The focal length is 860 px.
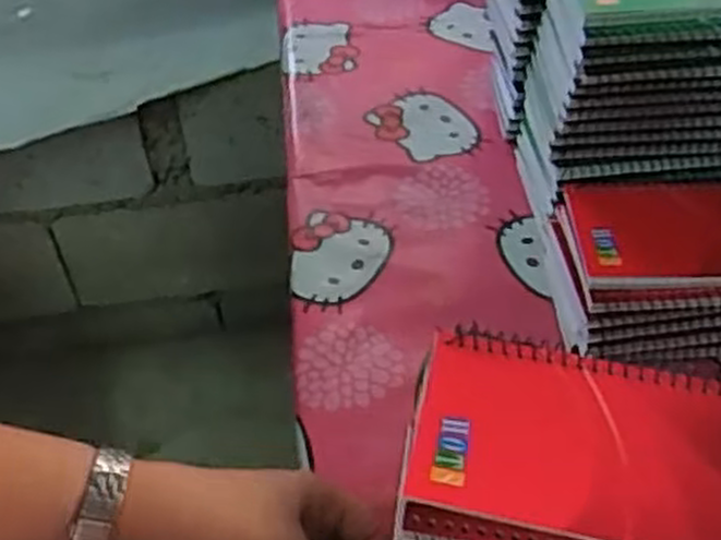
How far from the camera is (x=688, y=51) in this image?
47.5cm

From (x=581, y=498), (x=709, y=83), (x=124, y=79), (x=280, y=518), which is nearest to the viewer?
(x=581, y=498)

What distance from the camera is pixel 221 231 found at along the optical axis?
4.147 feet

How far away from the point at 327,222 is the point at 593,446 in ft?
0.994

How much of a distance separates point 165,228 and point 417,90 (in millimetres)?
646

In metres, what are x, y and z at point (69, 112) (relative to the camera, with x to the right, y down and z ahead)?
(-0.358, -0.193, 1.052)

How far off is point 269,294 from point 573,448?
1044 mm

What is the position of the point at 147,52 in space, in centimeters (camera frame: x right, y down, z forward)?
(-26.0, -26.6, 104.6)

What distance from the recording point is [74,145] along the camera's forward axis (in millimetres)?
1127

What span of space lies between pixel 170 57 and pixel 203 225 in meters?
0.280

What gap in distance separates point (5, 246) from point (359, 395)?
89.8 cm

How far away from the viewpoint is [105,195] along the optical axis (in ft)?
3.905

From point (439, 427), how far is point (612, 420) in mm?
70

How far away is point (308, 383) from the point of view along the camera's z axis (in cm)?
52.0

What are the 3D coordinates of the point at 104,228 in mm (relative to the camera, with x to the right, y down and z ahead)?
(-368, -60, 1232)

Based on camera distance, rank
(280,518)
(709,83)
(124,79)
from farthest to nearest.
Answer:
(124,79), (709,83), (280,518)

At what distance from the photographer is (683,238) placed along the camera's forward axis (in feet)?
1.638

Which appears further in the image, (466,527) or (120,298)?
(120,298)

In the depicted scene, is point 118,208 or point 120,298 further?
point 120,298

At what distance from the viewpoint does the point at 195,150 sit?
1.167m

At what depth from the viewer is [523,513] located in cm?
33.3

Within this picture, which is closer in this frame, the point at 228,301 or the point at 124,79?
the point at 124,79

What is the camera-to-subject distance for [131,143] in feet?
3.737
